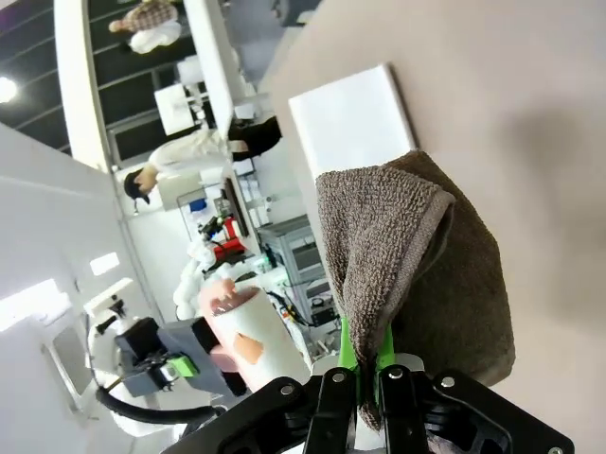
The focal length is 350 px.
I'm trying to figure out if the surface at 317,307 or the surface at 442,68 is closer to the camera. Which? The surface at 442,68.
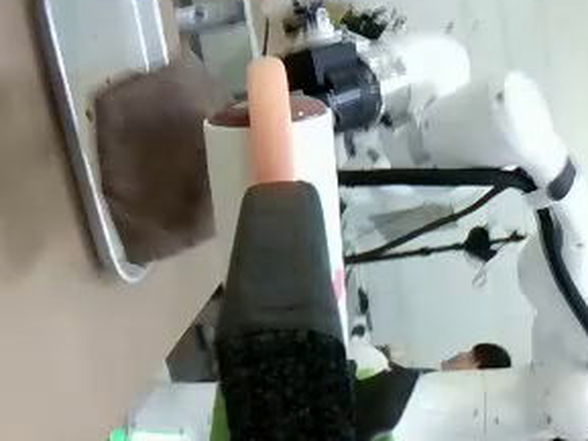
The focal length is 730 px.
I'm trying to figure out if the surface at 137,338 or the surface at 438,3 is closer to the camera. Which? The surface at 137,338.
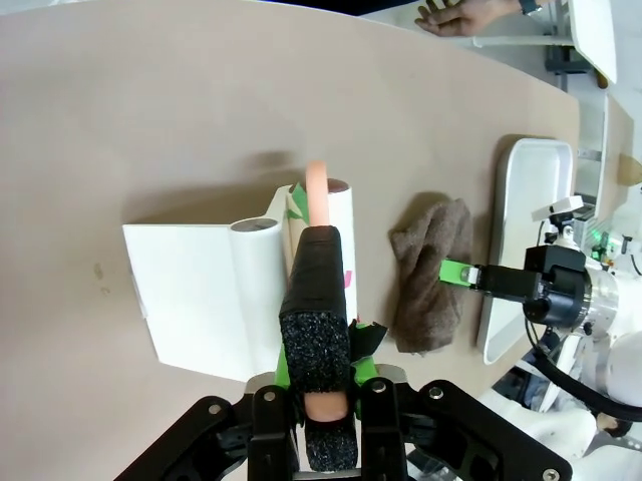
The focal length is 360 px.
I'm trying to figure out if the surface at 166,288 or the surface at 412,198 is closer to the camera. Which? The surface at 166,288.
